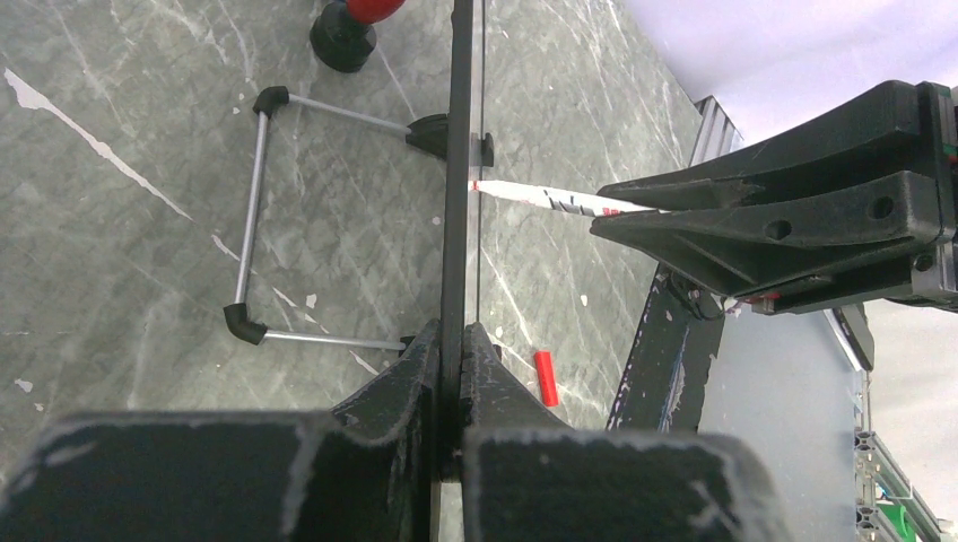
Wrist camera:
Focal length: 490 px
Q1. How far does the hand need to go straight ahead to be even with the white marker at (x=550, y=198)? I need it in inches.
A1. Approximately 4 inches.

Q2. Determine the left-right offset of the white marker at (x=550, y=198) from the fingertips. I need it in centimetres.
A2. About 4 centimetres to the right.

